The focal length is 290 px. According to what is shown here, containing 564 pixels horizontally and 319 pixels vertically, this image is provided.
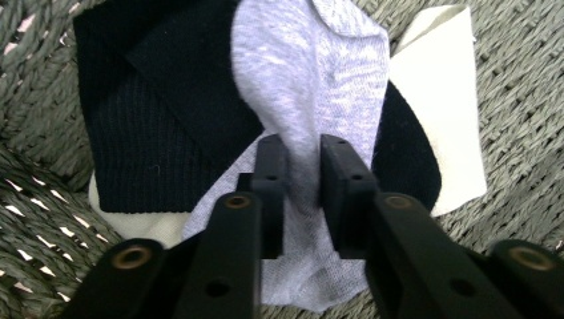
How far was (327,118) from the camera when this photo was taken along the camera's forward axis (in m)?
0.102

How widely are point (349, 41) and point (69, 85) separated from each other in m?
0.123

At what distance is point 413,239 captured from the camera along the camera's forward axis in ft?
0.198

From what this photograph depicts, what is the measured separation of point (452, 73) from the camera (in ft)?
0.404

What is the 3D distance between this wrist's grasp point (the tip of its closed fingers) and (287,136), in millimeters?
22

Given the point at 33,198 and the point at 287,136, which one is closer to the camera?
the point at 287,136

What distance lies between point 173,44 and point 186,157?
0.135 feet

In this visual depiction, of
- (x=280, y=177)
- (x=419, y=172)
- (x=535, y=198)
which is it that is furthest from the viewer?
(x=535, y=198)

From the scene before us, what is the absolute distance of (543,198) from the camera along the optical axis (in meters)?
0.158

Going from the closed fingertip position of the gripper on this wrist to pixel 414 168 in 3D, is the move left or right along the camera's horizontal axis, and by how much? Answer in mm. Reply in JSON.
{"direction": "right", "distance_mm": 47}

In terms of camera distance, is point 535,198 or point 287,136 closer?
point 287,136

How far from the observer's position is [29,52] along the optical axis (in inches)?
4.39

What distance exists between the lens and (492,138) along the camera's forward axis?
0.490ft

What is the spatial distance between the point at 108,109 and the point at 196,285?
90 millimetres

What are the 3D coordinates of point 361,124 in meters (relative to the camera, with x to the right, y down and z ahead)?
(0.030, -0.014, 0.110)

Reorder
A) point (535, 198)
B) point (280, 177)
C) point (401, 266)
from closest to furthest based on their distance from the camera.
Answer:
point (401, 266) < point (280, 177) < point (535, 198)

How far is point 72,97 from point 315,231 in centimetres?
12.4

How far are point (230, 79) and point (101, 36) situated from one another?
5.0 cm

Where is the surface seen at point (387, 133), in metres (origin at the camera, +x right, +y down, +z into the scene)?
(0.044, -0.011, 0.121)

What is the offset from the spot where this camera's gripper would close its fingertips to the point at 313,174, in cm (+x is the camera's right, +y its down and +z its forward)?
(0.0, 0.3, -1.6)

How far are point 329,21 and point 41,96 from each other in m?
0.129

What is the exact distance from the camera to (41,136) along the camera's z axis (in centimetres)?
13.3

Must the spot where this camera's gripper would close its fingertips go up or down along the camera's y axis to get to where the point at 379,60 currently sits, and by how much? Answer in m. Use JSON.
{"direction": "up", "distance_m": 0.037}

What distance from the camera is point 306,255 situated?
0.097 m

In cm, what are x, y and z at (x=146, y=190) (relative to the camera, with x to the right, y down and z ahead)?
(-5.4, 1.2, 11.5)

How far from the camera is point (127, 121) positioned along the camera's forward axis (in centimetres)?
11.0

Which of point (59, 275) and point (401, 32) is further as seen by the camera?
point (401, 32)
